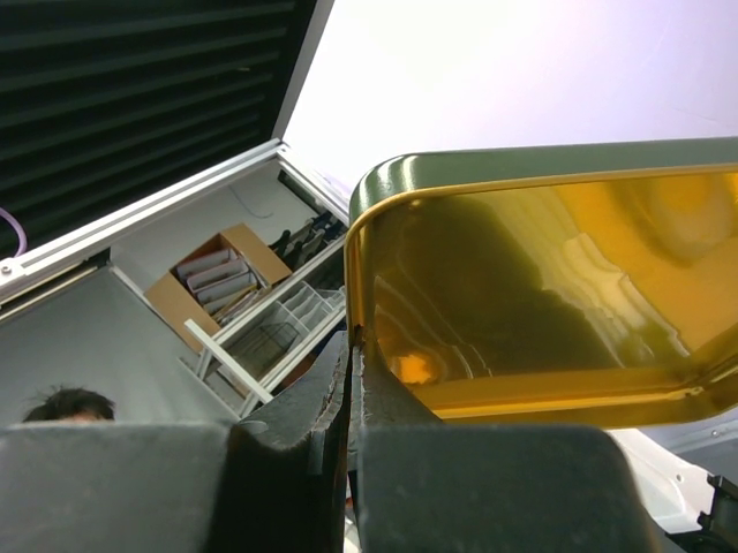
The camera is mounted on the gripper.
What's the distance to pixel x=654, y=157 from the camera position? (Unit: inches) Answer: Roughly 3.9 inches.
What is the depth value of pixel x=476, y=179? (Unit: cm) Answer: I'd estimate 10.4 centimetres.
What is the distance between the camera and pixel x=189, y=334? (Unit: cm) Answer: Maybe 203.6 centimetres.
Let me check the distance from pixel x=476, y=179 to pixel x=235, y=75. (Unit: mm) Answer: Best guess: 2613 millimetres.
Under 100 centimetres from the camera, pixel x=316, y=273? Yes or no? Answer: No
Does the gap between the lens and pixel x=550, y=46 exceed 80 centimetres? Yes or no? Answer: No
